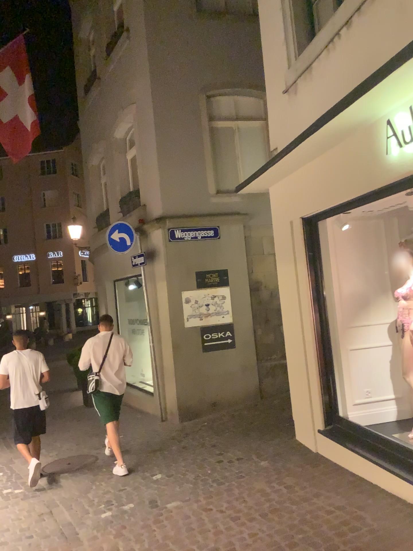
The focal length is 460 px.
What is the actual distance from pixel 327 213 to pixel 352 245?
79 centimetres

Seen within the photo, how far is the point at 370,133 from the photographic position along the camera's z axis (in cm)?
349

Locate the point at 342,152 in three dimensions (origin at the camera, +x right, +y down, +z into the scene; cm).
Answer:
(116, -99, 389)

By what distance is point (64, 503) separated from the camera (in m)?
4.38

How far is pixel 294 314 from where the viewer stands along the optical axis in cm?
500

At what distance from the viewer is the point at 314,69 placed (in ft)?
14.4

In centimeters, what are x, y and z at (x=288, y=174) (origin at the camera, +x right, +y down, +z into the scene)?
(85, -98, 470)

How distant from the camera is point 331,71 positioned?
4.06 meters

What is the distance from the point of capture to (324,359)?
16.1 feet

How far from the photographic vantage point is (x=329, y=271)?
489cm

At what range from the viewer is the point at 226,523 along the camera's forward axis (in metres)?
3.61

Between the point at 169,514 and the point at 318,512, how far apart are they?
49.0 inches

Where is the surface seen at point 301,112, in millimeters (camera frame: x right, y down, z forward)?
(974, -1604, 4664)

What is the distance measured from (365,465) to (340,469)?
1.25 feet

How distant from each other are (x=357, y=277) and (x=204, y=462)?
8.50 ft

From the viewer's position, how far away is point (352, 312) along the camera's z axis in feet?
15.9

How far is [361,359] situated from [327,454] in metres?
1.03
